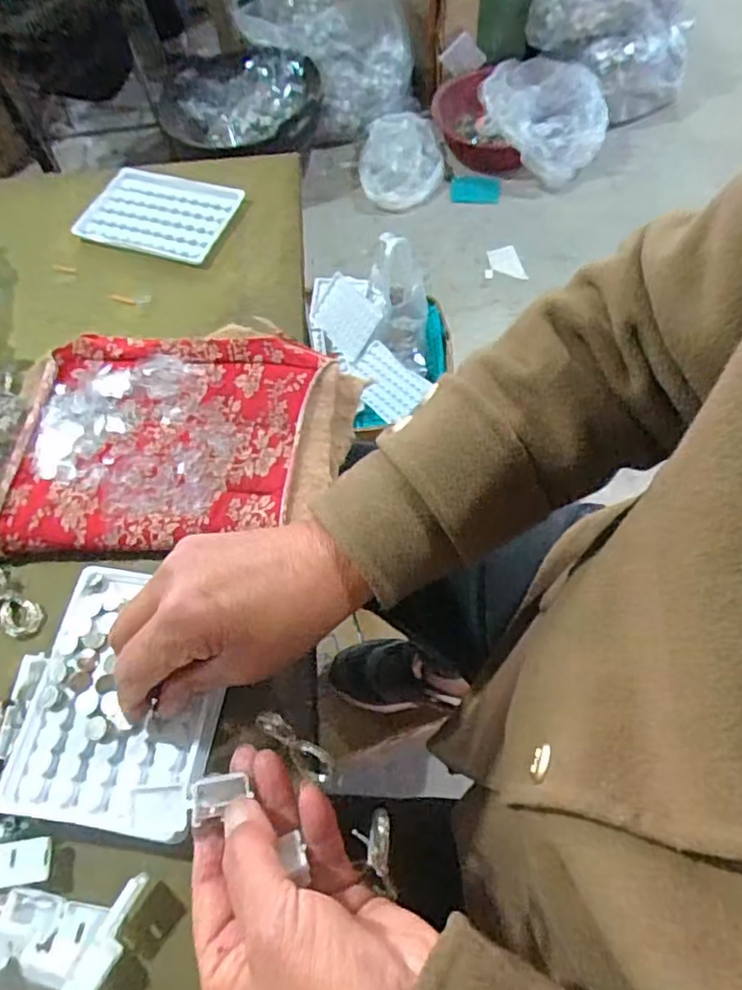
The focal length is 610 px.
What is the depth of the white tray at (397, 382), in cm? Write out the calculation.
Endpoints: (356, 361), (415, 409)
Real size ≈ 12.0 cm
Apparent size = √((415 - 356)² + (409 - 361)²) = 76 px
Depth = focal length · real size / apparent size = 610 · 12.0 / 76 = 96.3 cm
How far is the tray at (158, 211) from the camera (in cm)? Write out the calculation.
Endpoints: (71, 230), (244, 191)
Real size ≈ 15.8 cm
Apparent size = √((244 - 71)² + (230 - 191)²) = 177 px
Depth = focal length · real size / apparent size = 610 · 15.8 / 177 = 54.5 cm
